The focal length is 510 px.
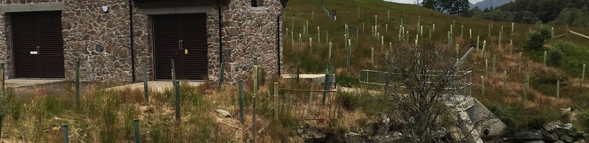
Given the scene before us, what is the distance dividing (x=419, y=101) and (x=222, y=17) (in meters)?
6.00

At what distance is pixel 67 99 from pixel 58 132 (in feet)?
7.19

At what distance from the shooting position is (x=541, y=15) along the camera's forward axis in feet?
245

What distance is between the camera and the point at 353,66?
22508 mm

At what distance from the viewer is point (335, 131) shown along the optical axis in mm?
11884

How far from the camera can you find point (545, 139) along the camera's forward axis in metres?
18.0

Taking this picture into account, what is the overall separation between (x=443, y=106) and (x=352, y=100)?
2.24 meters

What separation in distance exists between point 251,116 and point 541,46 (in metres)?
20.3

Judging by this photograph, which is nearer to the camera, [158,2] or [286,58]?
[158,2]

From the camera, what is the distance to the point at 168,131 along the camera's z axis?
9.14 meters

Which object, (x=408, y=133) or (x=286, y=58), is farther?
(x=286, y=58)

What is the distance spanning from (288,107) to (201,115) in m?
2.14

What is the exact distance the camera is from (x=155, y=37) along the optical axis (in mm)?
15829

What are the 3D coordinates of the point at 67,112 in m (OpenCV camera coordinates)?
(-4.24, 0.76, 9.53)

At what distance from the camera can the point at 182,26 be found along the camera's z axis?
51.0 feet

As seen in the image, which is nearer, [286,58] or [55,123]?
[55,123]

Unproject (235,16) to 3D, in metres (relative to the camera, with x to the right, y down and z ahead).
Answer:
(-1.72, -1.62, 15.00)

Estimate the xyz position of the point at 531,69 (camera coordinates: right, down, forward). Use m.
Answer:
(10.69, -0.09, 23.40)

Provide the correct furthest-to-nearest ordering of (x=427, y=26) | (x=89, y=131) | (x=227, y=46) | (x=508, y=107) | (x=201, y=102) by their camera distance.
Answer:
(x=427, y=26) > (x=508, y=107) > (x=227, y=46) > (x=201, y=102) > (x=89, y=131)

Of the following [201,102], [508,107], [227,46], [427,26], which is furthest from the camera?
[427,26]

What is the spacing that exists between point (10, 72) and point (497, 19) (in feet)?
222

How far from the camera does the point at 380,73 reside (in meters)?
17.1

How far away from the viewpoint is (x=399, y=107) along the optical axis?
41.7 ft
